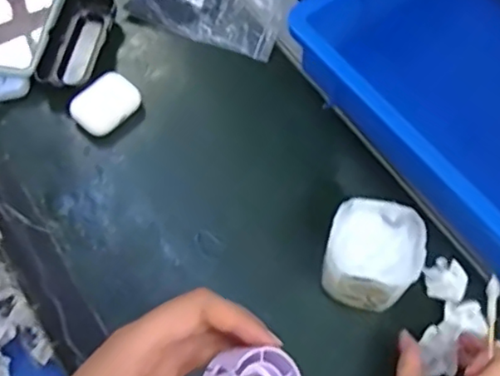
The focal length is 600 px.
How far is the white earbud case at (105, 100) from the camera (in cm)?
54.6
